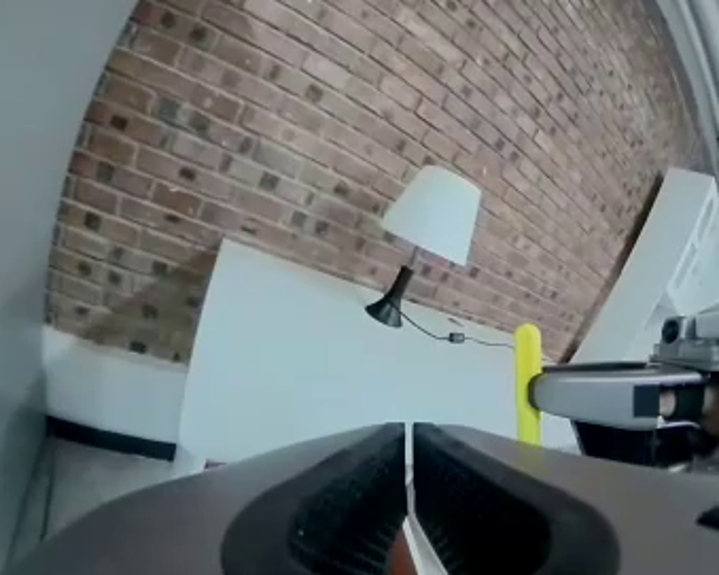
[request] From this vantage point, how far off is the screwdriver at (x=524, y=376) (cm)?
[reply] 18.4 centimeters
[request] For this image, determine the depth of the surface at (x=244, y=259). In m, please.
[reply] 0.706 meters
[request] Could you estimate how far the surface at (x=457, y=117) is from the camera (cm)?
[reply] 81.9 centimeters
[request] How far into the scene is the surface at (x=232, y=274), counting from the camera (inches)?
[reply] 24.0 inches
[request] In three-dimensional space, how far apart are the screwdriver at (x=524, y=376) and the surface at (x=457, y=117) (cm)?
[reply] 85.5 centimeters
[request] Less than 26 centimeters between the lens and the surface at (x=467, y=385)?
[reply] no
